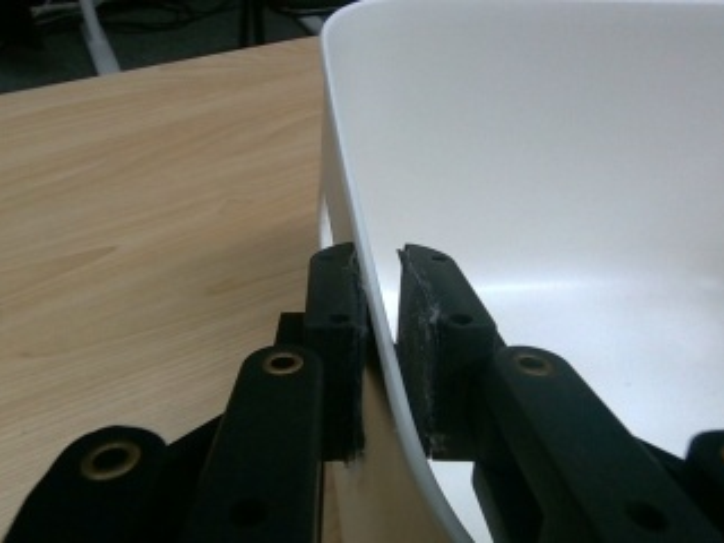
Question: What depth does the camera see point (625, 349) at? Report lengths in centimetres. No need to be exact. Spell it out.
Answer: Twenty-five centimetres.

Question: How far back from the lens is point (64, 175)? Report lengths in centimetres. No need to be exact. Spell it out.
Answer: Thirty-one centimetres.

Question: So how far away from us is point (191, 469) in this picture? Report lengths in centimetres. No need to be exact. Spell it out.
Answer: Six centimetres.

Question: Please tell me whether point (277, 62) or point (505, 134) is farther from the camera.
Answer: Point (277, 62).

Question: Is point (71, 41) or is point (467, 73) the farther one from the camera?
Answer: Point (71, 41).

